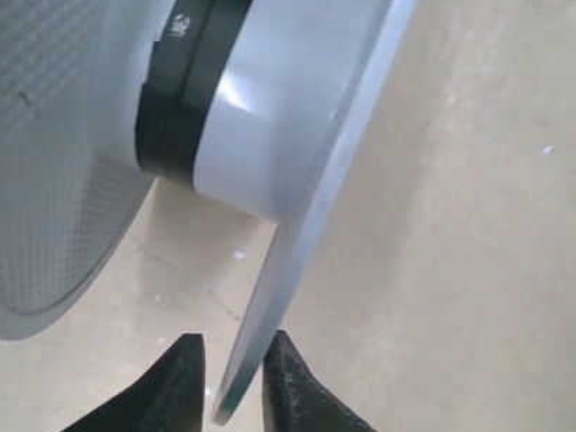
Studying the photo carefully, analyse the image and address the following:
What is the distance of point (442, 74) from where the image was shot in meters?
0.307

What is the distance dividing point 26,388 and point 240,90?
8.38 inches

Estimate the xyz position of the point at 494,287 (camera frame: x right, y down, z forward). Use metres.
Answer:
(0.107, 0.037, 0.323)

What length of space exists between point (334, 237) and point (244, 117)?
0.523 feet

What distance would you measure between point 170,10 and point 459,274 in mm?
221

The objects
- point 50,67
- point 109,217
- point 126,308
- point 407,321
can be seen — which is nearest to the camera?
point 50,67

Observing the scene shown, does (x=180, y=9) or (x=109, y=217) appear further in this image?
(x=109, y=217)

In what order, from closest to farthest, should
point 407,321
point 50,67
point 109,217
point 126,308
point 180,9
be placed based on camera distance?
point 50,67
point 180,9
point 109,217
point 126,308
point 407,321

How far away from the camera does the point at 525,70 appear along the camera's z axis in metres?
0.313

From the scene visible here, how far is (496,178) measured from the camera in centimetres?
31.7

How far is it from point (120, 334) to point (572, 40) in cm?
26.9

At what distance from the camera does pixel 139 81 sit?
0.507 feet

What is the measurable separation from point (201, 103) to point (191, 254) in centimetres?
15.1

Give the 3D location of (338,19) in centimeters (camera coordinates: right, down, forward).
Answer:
(1.2, -4.7, 15.1)

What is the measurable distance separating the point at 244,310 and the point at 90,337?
76 millimetres

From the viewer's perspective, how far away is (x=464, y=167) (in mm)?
314

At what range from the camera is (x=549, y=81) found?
31.6 centimetres

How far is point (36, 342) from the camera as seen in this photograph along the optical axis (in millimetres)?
288

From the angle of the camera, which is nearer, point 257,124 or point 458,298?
point 257,124

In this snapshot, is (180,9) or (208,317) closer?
(180,9)

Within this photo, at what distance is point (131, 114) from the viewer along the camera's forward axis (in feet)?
0.524

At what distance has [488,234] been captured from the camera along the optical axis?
1.047 ft

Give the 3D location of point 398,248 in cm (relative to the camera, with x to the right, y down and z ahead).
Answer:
(5.5, 1.7, 31.2)
